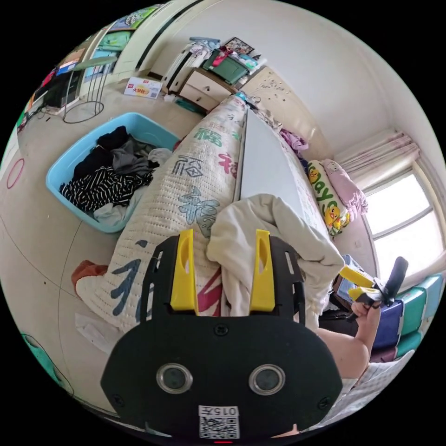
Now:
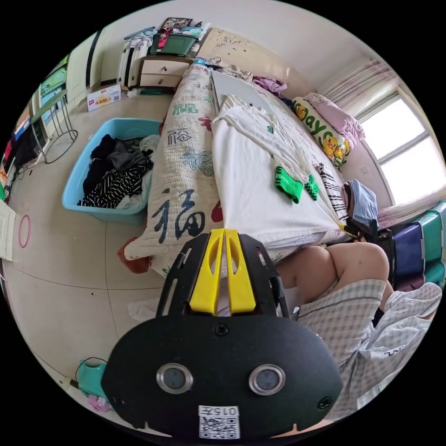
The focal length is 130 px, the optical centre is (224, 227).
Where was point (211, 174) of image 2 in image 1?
[209, 236]
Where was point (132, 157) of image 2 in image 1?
[135, 163]
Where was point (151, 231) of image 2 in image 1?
[107, 293]
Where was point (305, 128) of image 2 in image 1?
[313, 193]
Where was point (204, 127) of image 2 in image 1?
[221, 167]
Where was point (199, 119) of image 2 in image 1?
[219, 155]
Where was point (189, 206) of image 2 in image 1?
hidden
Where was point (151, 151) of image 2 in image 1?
[157, 165]
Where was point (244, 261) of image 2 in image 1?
moved
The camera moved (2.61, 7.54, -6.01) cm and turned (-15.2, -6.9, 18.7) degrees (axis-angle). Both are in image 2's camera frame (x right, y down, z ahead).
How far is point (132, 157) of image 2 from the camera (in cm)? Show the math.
Match in image 1: (135, 163)
Lens distortion: too large to triangulate
Estimated depth: about 45.4 cm
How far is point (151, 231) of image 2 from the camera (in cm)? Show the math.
Match in image 1: (107, 293)
Lens distortion: too large to triangulate
Estimated depth: about 19.7 cm
